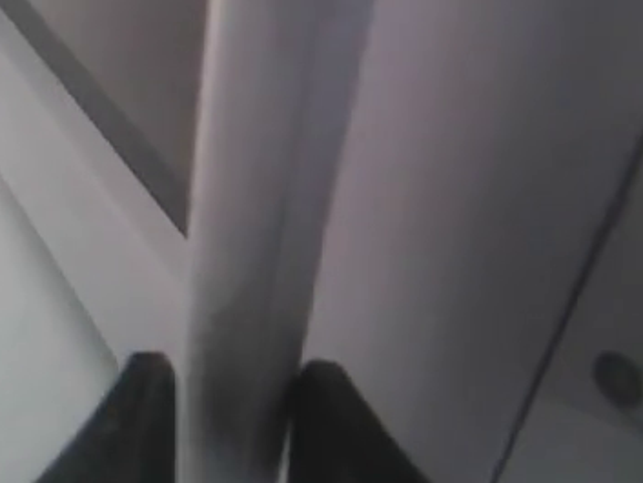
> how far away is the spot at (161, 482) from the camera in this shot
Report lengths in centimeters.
9.6 cm
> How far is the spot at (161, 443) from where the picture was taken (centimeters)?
9.6 cm
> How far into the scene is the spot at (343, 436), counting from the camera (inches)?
3.8 in
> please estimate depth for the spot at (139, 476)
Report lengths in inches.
3.4 in
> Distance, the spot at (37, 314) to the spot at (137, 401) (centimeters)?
22.1 cm
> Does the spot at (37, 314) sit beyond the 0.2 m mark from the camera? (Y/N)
Y
